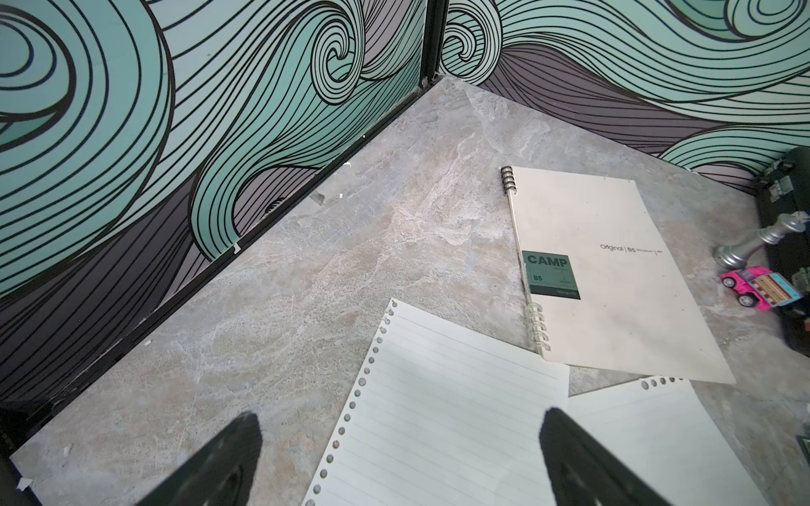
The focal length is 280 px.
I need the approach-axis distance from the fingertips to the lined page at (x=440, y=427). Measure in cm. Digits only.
9
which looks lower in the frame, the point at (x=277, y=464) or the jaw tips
The point at (x=277, y=464).
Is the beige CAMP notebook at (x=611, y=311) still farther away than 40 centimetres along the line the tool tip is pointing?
No.
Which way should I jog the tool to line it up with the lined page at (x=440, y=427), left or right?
right
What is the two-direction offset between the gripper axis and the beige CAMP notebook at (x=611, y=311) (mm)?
225 to the right, 95 down
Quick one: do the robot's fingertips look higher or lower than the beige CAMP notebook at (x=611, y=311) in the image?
Lower.
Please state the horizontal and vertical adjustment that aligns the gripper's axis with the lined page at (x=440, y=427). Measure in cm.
3 to the right, 13 down
